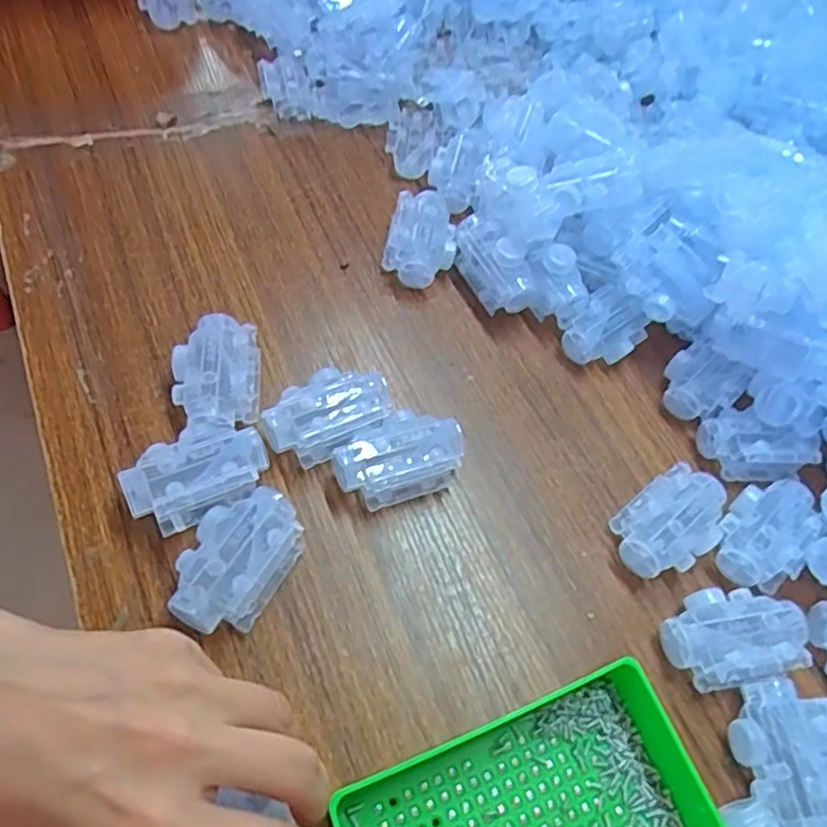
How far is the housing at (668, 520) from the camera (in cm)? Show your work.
Edge pixels: (624, 564), (719, 481)
Physical size: about 7.0 cm
Size in pixels = sqrt((719 - 624)^2 + (564 - 481)^2) = 126 px
Focal length: about 670 px
Distance from the camera = focal length * physical size / size in pixels = 670 * 7.0 / 126 = 37.2 cm
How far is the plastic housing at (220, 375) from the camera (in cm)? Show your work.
Edge pixels: (215, 313), (215, 431)
Physical size: about 6.5 cm
Size in pixels = 431 - 313 = 118 px
Distance from the camera = focal length * physical size / size in pixels = 670 * 6.5 / 118 = 36.9 cm
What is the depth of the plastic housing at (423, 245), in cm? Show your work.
Edge pixels: (423, 190), (422, 289)
Physical size: about 6.8 cm
Size in pixels = sqrt((423 - 422)^2 + (289 - 190)^2) = 99 px
Distance from the camera = focal length * physical size / size in pixels = 670 * 6.8 / 99 = 46.0 cm
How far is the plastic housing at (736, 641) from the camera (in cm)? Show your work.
Edge pixels: (660, 641), (808, 641)
Physical size: about 7.5 cm
Size in pixels = 808 - 660 = 148 px
Distance from the camera = focal length * physical size / size in pixels = 670 * 7.5 / 148 = 34.0 cm
